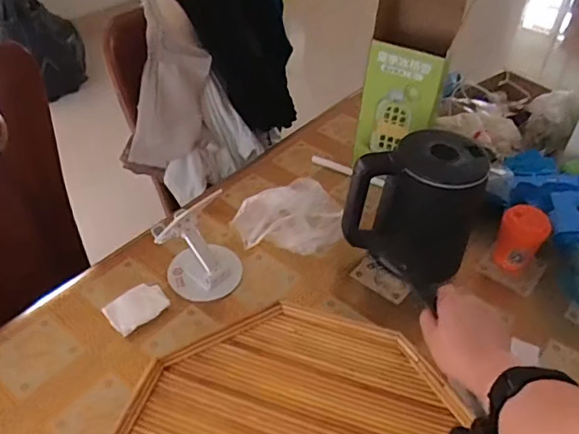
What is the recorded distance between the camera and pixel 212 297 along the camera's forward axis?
0.674 m

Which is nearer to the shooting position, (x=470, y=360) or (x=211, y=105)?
(x=470, y=360)

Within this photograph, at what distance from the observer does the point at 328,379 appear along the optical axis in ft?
1.862

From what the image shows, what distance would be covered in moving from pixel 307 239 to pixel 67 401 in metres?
0.339

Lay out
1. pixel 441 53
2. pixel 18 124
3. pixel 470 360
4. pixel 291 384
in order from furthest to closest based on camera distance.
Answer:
1. pixel 18 124
2. pixel 441 53
3. pixel 291 384
4. pixel 470 360

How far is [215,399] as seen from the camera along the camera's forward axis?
54.4 centimetres

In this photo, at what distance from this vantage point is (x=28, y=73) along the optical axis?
0.869 m

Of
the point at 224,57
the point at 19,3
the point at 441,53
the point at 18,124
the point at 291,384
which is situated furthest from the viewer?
the point at 19,3

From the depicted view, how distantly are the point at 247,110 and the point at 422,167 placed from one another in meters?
0.552

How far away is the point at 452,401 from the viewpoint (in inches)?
21.50

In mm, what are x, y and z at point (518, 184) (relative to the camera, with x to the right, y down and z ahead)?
(328, -46, 755)

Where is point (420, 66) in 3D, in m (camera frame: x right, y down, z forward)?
(0.175, -0.202, 0.707)

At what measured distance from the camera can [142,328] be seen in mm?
629

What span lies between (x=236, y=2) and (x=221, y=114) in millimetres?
213

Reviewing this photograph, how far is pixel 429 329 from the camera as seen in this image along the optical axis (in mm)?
513

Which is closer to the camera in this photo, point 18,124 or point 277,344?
point 277,344

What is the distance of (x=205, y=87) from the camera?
1.023 metres

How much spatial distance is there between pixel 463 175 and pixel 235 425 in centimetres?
37.3

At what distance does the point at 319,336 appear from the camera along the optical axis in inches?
23.64

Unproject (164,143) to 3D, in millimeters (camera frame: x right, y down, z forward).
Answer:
(-240, -142, 1011)

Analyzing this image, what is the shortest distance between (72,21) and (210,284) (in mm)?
2183

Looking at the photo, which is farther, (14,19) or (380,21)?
(14,19)

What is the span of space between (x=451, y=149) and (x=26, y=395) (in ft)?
1.813
